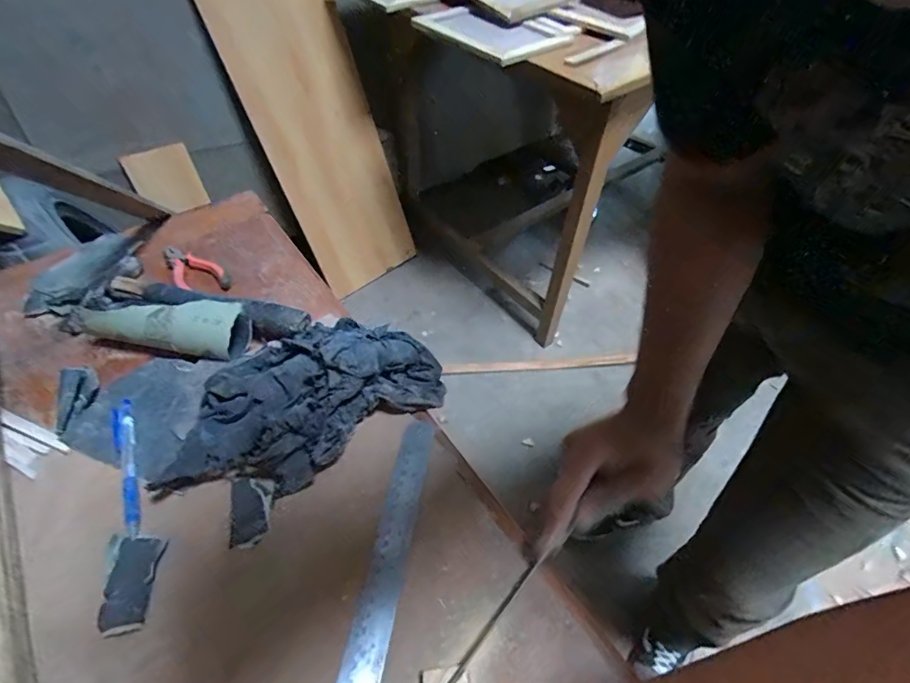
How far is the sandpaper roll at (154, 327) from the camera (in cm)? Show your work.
Edge pixels: (70, 313), (231, 334)
Actual size parallel to the image plane ≈ 16.6 cm
Apparent size = √((231 − 70)² + (334 − 313)²) = 162 px
Focal length ≈ 460 px
Distance = focal length × actual size ÷ apparent size = 460 × 16.6 ÷ 162 = 47.1 cm
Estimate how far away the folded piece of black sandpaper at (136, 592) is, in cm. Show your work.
Edge pixels: (140, 534), (120, 635)
Actual size parallel to the image plane ≈ 7.5 cm
Apparent size = √((140 − 120)² + (635 − 534)²) = 103 px
Distance = focal length × actual size ÷ apparent size = 460 × 7.5 ÷ 103 = 33.5 cm
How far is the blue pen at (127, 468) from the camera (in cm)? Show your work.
Edge pixels: (120, 402), (133, 535)
Actual size parallel to the image plane ≈ 11.3 cm
Apparent size = √((133 − 120)² + (535 − 402)²) = 134 px
Distance = focal length × actual size ÷ apparent size = 460 × 11.3 ÷ 134 = 38.8 cm
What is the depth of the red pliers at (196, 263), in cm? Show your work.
Edge pixels: (164, 257), (231, 282)
Actual size parallel to the image plane ≈ 8.8 cm
Apparent size = √((231 − 164)² + (282 − 257)²) = 72 px
Distance = focal length × actual size ÷ apparent size = 460 × 8.8 ÷ 72 = 56.2 cm
